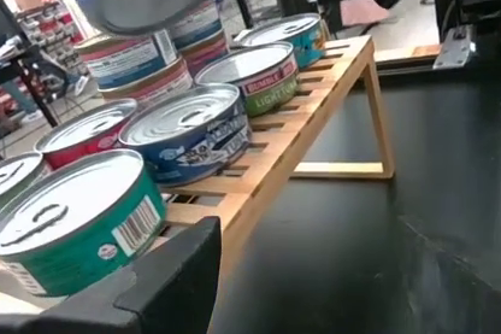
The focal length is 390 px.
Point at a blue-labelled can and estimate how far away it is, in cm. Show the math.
Location: (122, 59)
Opposite edges: (88, 68), (170, 41)
Size in pixels = sqrt((170 - 88)**2 + (68 - 41)**2) = 86 px
Physical size ~ 7.4 cm
Distance from the camera = focal length * physical size / size in pixels = 390 * 7.4 / 86 = 33.6 cm
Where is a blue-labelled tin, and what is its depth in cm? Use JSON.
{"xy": [189, 134], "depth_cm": 22.8}
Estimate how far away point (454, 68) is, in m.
0.63
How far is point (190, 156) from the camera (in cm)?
23.4
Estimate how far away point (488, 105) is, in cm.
53.4
